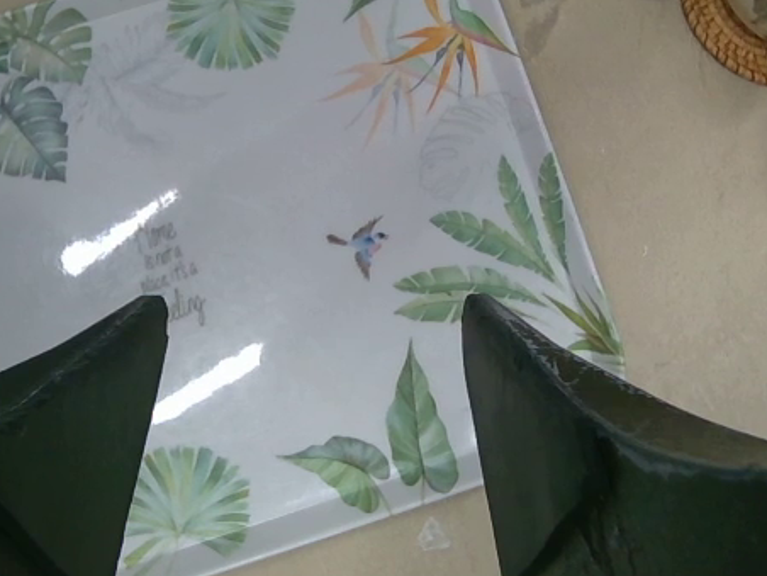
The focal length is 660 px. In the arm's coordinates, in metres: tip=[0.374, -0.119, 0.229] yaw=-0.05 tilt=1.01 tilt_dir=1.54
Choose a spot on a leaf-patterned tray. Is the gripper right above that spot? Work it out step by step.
Leaf-patterned tray: pixel (282, 133)
Going straight down, the gripper lands at: (337, 316)
Offset right in the picture ~ -0.031 m
Offset up in the picture ~ 0.098 m
Picture right, in the arm's axes = (cos(yaw), sin(yaw)) = (cos(-0.05), sin(-0.05)) = (0.999, -0.050)
Picture up, in the arm's axes = (-sin(yaw), cos(yaw)) = (0.050, 0.999)
Move = offset right * picture right + offset up * picture up = -0.031 * (0.999, -0.050) + 0.098 * (0.050, 0.999) = (-0.026, 0.099) m
Target = tip + move = (0.374, -0.119) + (-0.026, 0.099) = (0.348, -0.020) m
Distance to move = sqrt((-0.026)**2 + 0.099**2) = 0.102 m
Lined up (within 0.02 m)? 0.102 >= 0.02, so no
